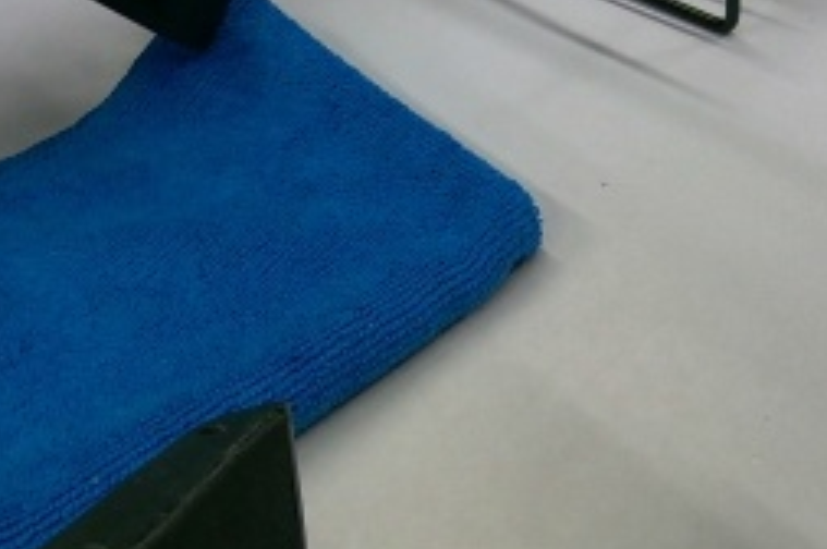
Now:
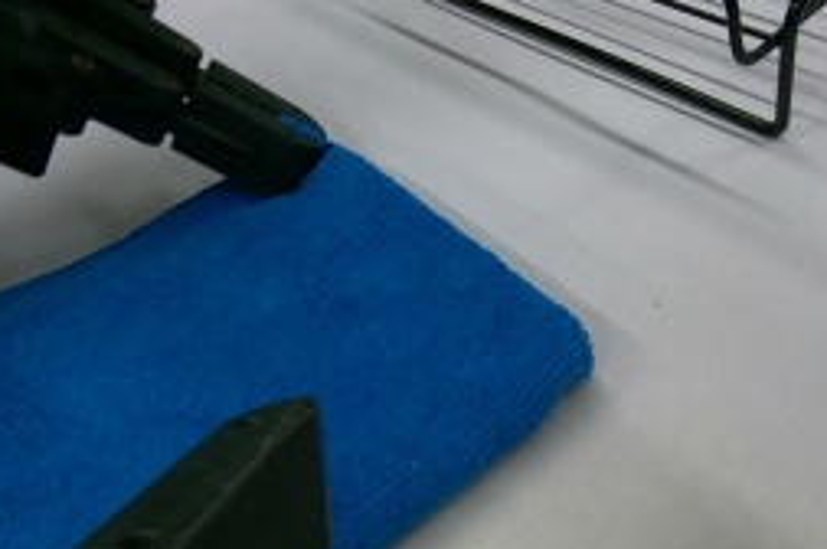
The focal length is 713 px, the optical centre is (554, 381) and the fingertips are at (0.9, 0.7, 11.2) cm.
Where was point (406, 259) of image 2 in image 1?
[362, 142]
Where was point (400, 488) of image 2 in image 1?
[355, 346]
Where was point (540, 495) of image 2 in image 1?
[492, 358]
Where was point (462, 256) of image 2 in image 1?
[417, 136]
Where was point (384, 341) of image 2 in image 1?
[341, 215]
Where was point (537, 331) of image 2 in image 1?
[491, 205]
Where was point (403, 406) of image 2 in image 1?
[360, 273]
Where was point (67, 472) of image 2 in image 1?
[26, 339]
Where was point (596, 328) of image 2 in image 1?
[545, 204]
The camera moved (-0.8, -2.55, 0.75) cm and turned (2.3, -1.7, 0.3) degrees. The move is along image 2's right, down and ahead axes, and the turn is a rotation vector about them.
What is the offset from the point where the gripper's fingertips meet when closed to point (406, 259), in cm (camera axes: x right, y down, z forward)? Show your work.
In image 1: (362, 142)
Lens distortion: small
Without the rotation = (362, 142) rotated by (-2.3, 1.7, -0.3) degrees = (386, 176)
Shift in y = 176 − 259 = -83 px
Pixels from centre = 176 − 381 = -205 px
Depth = (focal length × move down − pixels from centre × move ahead) / shift = (713 × (-2.55) − (-205) × 0.75) / (-83) = (-1818.15 − (-153.75)) / (-83) = -1664.4 / (-83) = 20.1 cm
Right of the camera = (x − centre x) × depth / focal length = (406 − 554) × 20.1 / 713 = -4.2 cm
Down from the camera = (y − centre y) × depth / focal length = (259 − 381) × 20.1 / 713 = -3.4 cm
Offset = (right, down, depth) − fingertips = (-4.2, -3.4, 20.1) − (0.9, 0.7, 11.2) = (-5.1, -4.1, 8.9) cm
Between the fingers? no
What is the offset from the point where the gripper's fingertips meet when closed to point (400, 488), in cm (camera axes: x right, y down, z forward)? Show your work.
In image 1: (355, 346)
Lens distortion: small
Without the rotation = (355, 346) rotated by (-2.3, 1.7, -0.3) degrees = (378, 376)
Shift in y = 376 − 488 = -112 px
Pixels from centre = 376 − 381 = -5 px
Depth = (focal length × move down − pixels from centre × move ahead) / shift = (713 × (-2.55) − (-5) × 0.75) / (-112) = (-1818.15 − (-3.75)) / (-112) = -1814.4 / (-112) = 16.2 cm
Right of the camera = (x − centre x) × depth / focal length = (400 − 554) × 16.2 / 713 = -3.5 cm
Down from the camera = (y − centre y) × depth / focal length = (488 − 381) × 16.2 / 713 = 2.4 cm
Offset = (right, down, depth) − fingertips = (-3.5, 2.4, 16.2) − (0.9, 0.7, 11.2) = (-4.4, 1.7, 5.0) cm
Between the fingers? no
